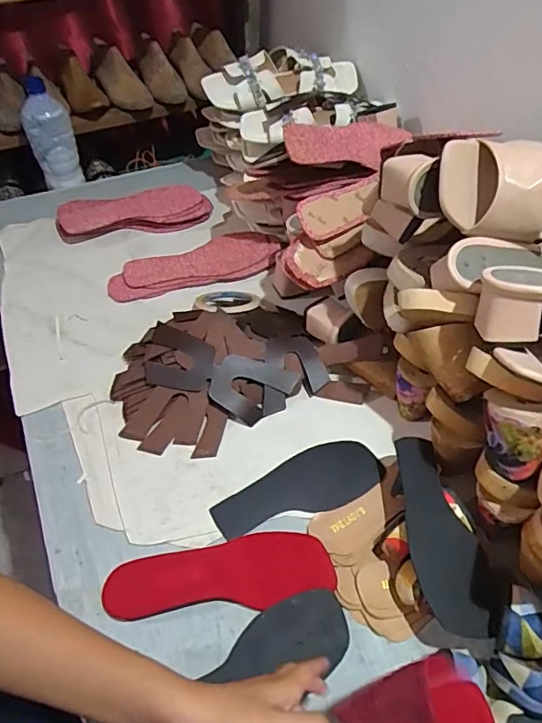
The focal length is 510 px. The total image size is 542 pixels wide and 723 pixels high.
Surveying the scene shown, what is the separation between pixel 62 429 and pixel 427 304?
0.482m

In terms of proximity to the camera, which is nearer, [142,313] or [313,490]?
[313,490]

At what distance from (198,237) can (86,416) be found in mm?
412

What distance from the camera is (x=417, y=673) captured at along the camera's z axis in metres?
0.391

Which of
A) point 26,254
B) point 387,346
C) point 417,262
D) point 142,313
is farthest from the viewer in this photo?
point 26,254

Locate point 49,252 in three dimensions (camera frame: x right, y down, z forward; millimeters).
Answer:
(-391, -193, 909)

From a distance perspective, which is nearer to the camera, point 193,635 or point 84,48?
point 193,635

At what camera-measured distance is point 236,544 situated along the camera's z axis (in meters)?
0.573

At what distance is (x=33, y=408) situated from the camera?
693mm

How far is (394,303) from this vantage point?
0.595 metres

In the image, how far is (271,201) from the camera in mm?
861

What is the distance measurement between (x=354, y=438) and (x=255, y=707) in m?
0.364

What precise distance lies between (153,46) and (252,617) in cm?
123.9

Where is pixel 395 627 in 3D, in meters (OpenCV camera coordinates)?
(0.130, 0.276, 0.535)

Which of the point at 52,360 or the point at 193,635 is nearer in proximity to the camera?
the point at 193,635

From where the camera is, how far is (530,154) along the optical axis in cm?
48.7

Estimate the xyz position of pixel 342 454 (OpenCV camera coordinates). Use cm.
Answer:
(9.0, 11.8, 65.0)

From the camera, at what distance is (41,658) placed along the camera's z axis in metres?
0.354

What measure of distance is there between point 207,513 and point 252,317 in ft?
0.949

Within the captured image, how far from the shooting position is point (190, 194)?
0.956m

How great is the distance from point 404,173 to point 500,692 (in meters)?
0.500

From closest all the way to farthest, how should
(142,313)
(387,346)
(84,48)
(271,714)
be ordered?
(271,714), (387,346), (142,313), (84,48)

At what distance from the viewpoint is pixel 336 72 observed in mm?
926
